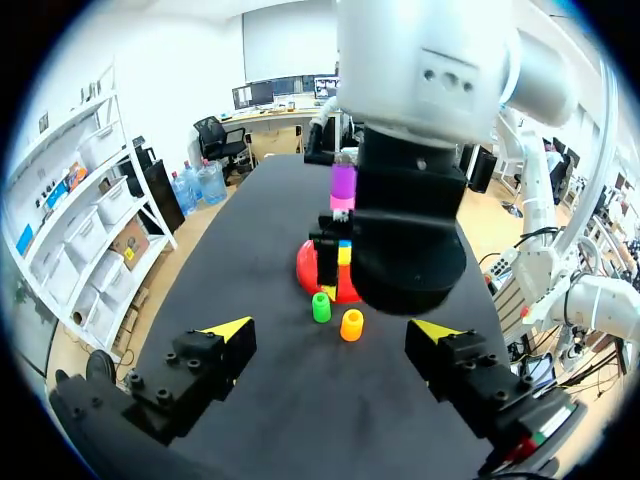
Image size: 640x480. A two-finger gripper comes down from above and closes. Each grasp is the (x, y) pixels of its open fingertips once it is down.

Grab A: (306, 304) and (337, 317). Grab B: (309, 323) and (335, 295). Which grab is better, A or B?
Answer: A

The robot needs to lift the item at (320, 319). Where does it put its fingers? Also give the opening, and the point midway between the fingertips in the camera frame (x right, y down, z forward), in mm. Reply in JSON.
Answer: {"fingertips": [[306, 302], [337, 319]], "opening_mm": 56, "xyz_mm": [-13, 102, 312]}

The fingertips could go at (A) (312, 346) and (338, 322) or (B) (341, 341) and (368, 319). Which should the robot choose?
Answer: B

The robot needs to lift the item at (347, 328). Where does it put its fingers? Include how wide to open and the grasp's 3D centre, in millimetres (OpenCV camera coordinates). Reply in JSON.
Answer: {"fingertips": [[334, 325], [367, 330]], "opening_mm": 49, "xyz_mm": [31, 121, 288]}

